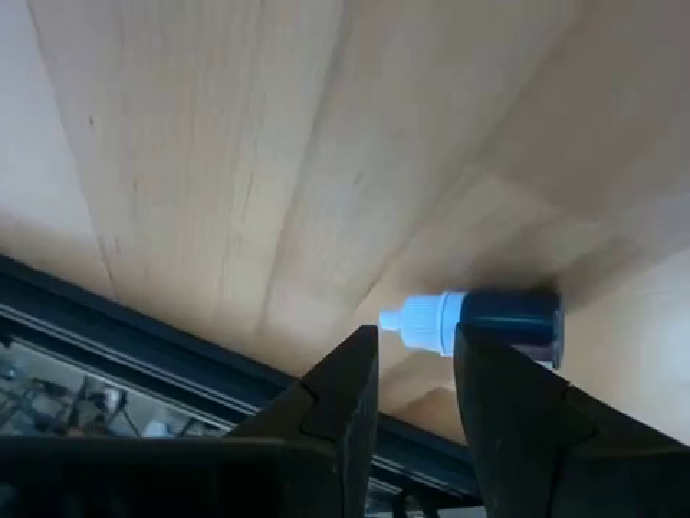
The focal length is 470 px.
Comparing the surface at [463, 85] with the small blue food coloring bottle located at [511, 320], the object at greater depth is the small blue food coloring bottle located at [511, 320].
The surface at [243, 187] sits 0.119 m from the camera.
distance from the small blue food coloring bottle located at [511, 320] to the surface at [243, 187] is roughly 0.073 m
In the real scene, the surface at [463, 85] and the surface at [190, 117] are separated by 0.061 m, point to point.
Of the surface at [120, 173] and the surface at [190, 117], the shallower in depth is the surface at [190, 117].
The scene depth at the surface at [314, 107] is 0.092 m.
